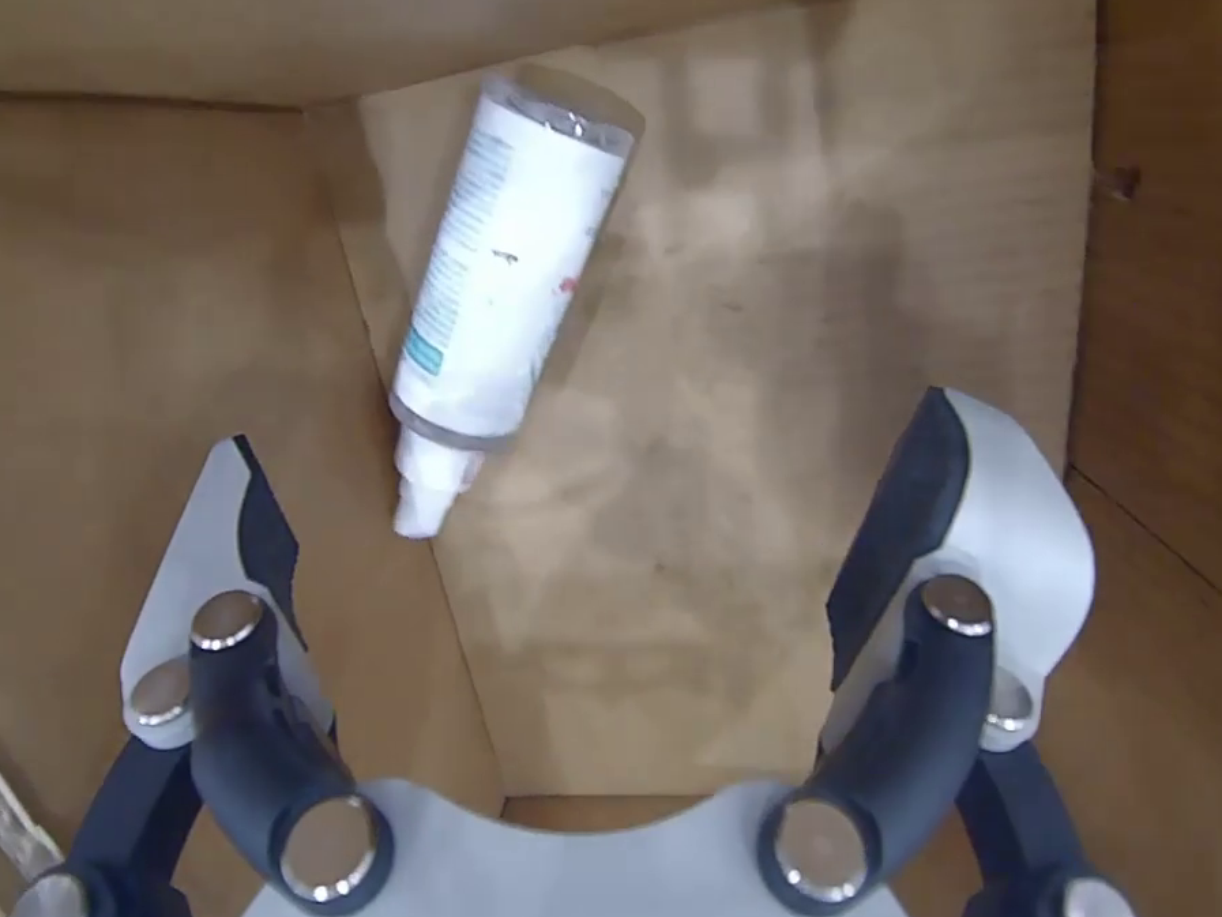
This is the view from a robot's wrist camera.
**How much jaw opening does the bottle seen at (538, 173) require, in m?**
roughly 0.039 m

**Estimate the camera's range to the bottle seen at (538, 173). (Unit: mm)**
roughly 162 mm

